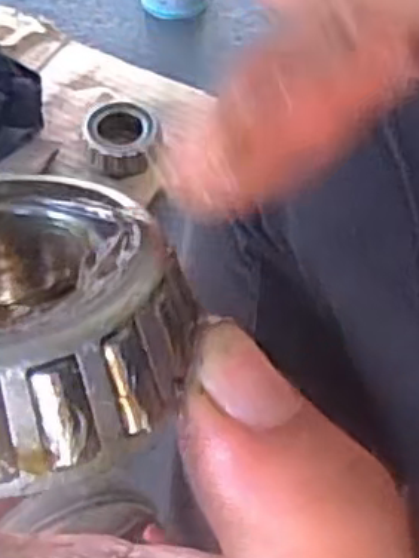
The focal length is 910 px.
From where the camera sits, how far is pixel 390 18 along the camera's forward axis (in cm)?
12.5

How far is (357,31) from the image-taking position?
124 millimetres

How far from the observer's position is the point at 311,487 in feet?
0.38

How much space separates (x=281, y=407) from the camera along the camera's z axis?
0.396 ft

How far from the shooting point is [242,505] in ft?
0.38

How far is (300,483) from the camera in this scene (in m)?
0.12

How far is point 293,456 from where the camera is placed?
117mm

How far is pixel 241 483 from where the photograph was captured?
0.12m
